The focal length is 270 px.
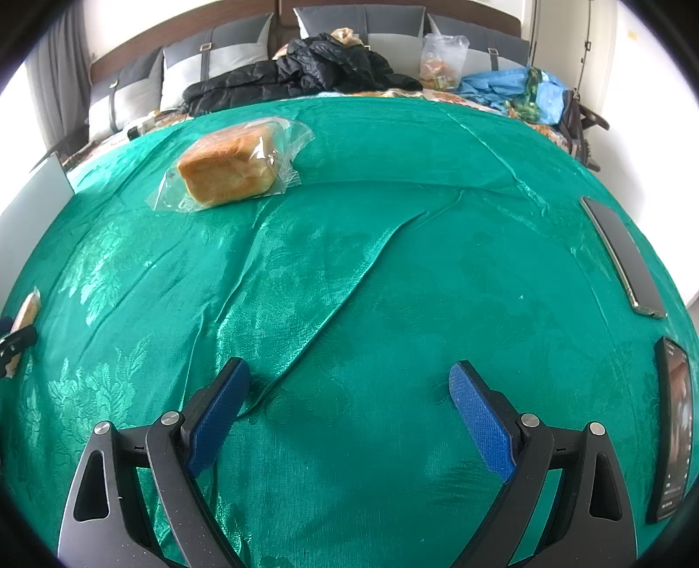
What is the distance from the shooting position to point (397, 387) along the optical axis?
0.108 metres

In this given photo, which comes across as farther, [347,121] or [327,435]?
[347,121]

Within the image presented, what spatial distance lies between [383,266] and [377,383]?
65mm

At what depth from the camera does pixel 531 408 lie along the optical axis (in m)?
0.096

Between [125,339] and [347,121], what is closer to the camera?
[125,339]

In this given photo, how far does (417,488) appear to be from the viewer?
0.081m

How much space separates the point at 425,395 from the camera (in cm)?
10.5

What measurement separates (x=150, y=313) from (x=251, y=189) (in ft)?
0.371

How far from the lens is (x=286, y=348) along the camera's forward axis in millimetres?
119

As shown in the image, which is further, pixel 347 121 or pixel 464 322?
pixel 347 121

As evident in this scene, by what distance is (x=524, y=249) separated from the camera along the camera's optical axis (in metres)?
0.158

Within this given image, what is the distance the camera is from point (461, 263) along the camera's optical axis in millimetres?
149

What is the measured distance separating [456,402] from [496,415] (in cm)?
2.9

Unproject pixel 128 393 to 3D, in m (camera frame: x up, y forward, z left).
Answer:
(-0.055, 0.099, 0.115)

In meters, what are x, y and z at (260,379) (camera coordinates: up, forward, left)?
(-0.040, 0.109, 0.038)

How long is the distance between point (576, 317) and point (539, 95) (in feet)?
4.315

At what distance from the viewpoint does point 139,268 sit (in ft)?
0.499

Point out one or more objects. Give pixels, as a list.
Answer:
- plastic bag [441, 57]
